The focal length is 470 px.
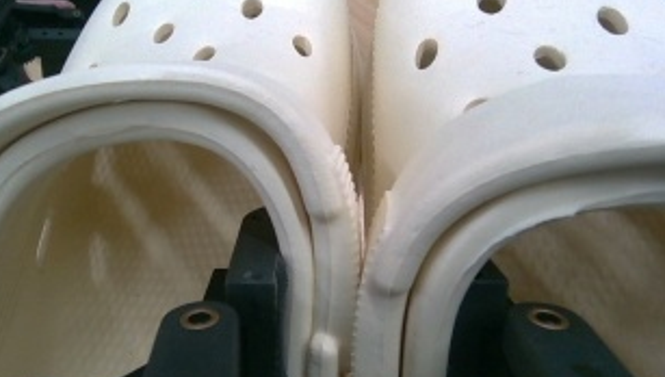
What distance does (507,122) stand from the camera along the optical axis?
0.242ft

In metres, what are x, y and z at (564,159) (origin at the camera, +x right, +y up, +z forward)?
(0.032, 0.004, 0.066)

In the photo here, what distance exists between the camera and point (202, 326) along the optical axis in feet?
0.230

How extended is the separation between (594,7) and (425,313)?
0.071m

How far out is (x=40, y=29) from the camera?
13.09 inches

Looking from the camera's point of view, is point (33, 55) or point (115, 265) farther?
point (33, 55)

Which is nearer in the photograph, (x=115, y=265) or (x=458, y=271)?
(x=458, y=271)

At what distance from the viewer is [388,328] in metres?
0.075

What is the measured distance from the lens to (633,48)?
0.094m

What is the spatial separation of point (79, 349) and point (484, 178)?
15.1 cm

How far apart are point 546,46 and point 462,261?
49 mm

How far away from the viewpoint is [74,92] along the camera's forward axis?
75 mm

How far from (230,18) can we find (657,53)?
0.087 meters

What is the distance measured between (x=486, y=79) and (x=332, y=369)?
0.061 metres

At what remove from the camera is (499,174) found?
68 millimetres

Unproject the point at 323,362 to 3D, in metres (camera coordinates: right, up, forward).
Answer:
(-0.002, -0.030, 0.081)

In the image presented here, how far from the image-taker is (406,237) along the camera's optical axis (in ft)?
0.234

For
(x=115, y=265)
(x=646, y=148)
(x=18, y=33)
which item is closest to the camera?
(x=646, y=148)

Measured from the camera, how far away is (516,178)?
6.8cm

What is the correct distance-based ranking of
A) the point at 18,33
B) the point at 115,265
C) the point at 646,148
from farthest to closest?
the point at 18,33, the point at 115,265, the point at 646,148

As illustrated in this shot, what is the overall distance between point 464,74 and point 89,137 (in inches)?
2.79

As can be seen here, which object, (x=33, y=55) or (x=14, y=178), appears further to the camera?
(x=33, y=55)

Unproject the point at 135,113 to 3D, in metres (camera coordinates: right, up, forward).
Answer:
(-0.034, 0.013, 0.079)
